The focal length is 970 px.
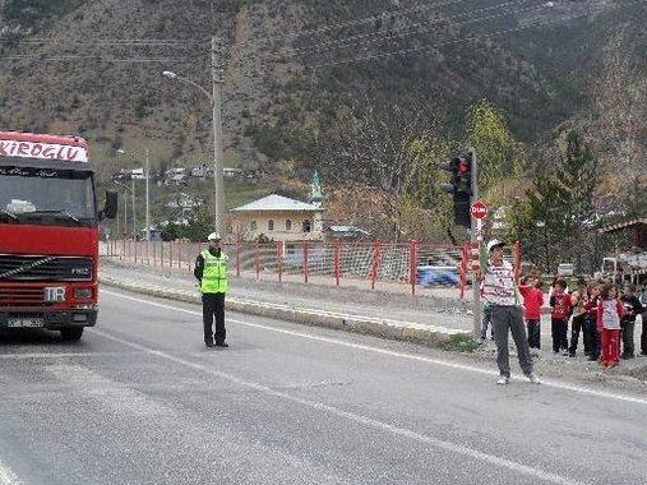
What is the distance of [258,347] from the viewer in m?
15.7

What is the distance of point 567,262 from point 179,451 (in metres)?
37.4

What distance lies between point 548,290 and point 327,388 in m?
15.9

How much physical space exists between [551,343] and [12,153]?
9068 mm

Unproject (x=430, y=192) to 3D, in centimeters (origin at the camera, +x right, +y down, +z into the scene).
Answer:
(527, -248, 4769)

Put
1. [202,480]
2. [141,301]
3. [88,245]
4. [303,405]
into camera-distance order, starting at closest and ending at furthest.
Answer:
[202,480] → [303,405] → [88,245] → [141,301]

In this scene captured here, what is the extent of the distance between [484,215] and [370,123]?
36352mm

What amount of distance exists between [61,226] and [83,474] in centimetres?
804

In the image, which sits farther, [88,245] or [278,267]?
[278,267]

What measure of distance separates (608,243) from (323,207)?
32738mm

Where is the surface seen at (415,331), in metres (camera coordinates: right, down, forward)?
(1.60, 1.54, 16.90)

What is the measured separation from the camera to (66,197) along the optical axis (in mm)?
14948

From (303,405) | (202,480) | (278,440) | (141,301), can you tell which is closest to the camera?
(202,480)

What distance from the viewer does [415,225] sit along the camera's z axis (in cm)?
4768

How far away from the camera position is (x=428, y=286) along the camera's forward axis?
24869 mm

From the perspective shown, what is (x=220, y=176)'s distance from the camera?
3106 centimetres

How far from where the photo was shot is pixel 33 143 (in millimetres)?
15043

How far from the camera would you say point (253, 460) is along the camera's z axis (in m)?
7.52

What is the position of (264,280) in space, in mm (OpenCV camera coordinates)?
(-2008, 1289, 33346)

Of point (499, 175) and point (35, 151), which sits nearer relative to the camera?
point (35, 151)

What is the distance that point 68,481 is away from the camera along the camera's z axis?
6.91 metres

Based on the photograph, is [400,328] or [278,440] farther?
[400,328]

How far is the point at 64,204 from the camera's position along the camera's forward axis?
585 inches
